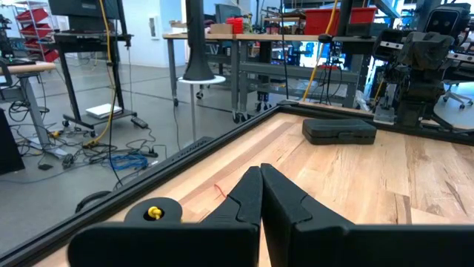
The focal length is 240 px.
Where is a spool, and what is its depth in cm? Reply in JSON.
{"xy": [137, 215], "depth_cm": 28.6}
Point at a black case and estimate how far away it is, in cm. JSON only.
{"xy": [324, 132], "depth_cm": 55.5}
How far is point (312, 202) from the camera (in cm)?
6.9
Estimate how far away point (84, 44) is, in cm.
227.8
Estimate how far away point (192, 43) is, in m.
1.904
